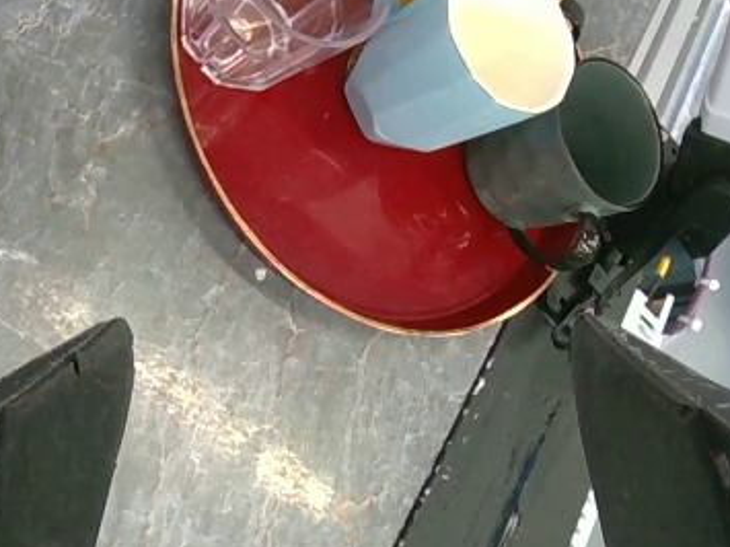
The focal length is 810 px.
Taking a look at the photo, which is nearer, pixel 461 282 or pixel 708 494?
pixel 708 494

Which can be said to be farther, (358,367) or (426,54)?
(358,367)

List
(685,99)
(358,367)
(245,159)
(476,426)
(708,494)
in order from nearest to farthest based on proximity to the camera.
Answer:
1. (708,494)
2. (245,159)
3. (358,367)
4. (476,426)
5. (685,99)

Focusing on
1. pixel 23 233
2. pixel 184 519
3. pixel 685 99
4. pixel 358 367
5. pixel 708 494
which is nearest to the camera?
pixel 708 494

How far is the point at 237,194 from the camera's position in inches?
16.45

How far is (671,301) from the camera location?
2.013 feet

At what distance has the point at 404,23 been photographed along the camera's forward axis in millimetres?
401

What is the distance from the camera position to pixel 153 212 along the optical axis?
0.40 metres

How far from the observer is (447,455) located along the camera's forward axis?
1.563ft

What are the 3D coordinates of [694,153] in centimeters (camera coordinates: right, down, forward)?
(19.4, -7.1, 47.2)

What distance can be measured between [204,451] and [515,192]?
9.09 inches

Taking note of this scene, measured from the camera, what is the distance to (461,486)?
479 mm

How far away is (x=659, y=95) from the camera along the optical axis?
2.117 ft

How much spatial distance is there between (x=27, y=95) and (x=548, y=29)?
25.6cm

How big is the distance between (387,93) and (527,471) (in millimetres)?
250

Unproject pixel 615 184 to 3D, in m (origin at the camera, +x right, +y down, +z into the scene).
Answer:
(0.151, -0.054, 0.485)

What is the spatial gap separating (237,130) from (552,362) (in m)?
0.26

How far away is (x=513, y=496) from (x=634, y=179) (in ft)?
0.67

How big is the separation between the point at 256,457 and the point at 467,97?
8.16 inches

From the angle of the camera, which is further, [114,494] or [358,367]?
[358,367]

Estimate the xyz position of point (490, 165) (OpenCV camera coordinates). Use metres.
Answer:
(0.076, -0.065, 0.486)

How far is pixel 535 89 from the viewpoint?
0.39 m

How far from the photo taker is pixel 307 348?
0.44m
